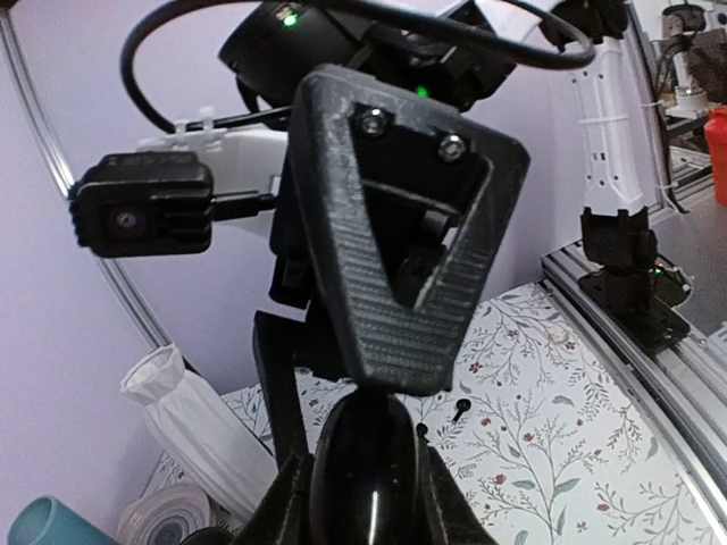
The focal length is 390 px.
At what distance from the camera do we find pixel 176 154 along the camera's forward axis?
0.125 m

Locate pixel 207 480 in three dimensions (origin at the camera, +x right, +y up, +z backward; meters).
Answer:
(-0.147, -0.206, -0.316)

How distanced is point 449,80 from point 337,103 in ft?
0.428

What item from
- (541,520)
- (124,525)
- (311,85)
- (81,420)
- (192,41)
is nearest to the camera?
(311,85)

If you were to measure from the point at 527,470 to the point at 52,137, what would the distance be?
898 millimetres

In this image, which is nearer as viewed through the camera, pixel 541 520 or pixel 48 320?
pixel 541 520

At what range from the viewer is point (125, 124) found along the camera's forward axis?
0.555m

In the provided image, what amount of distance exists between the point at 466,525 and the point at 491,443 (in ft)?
1.180

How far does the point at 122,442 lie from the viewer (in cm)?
51.6

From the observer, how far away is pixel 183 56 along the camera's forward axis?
0.512 meters

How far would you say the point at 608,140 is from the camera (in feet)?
1.082

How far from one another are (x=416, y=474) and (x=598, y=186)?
0.398 meters

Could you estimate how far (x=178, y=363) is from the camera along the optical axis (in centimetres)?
31.5

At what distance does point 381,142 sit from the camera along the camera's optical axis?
9.2 centimetres

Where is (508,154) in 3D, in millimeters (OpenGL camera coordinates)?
(40, 30, -96)

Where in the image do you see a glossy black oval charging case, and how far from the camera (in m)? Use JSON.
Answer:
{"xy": [364, 470], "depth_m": 0.062}

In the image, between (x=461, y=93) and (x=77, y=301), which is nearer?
(x=461, y=93)

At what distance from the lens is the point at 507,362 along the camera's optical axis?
0.466 m
